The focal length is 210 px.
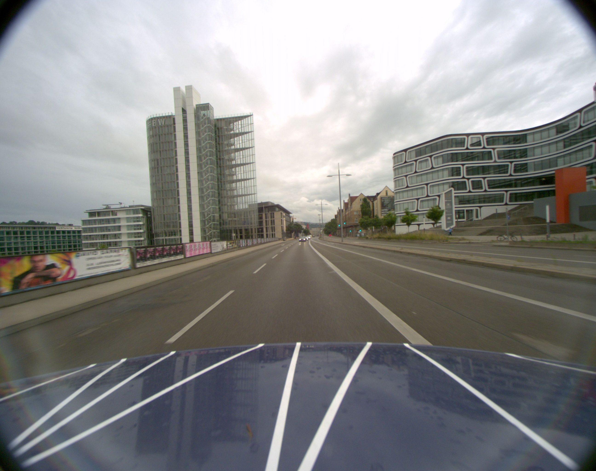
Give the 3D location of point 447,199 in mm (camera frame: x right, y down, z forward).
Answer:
(31189, -7982, 43950)

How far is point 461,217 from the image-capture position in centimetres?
5164

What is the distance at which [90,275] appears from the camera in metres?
6.80

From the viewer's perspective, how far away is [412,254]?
14.1 metres

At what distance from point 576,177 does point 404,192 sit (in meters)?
31.5

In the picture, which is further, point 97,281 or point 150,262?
point 150,262

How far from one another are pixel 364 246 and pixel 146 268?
20165mm

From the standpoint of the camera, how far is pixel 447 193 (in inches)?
1732

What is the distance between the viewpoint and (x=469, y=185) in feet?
169

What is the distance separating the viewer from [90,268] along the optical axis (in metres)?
6.79

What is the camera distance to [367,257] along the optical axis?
44.0 feet

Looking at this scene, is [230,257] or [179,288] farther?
[230,257]

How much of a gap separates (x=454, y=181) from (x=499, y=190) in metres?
11.2

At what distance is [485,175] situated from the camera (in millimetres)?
51772

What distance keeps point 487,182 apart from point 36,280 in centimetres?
7180

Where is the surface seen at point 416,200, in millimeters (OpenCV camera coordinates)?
(32453, -10377, 57987)

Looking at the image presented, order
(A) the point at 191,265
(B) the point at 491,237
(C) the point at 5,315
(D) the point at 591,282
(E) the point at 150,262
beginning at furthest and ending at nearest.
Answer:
(B) the point at 491,237
(A) the point at 191,265
(E) the point at 150,262
(D) the point at 591,282
(C) the point at 5,315

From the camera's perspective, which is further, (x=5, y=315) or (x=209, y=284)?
(x=209, y=284)

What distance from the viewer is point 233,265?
41.8ft

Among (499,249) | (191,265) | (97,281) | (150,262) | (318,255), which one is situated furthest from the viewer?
(499,249)

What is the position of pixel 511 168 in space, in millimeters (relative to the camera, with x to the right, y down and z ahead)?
(52368, -17033, 51563)

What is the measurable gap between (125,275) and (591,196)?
51.9 metres

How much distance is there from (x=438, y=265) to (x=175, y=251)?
1347cm
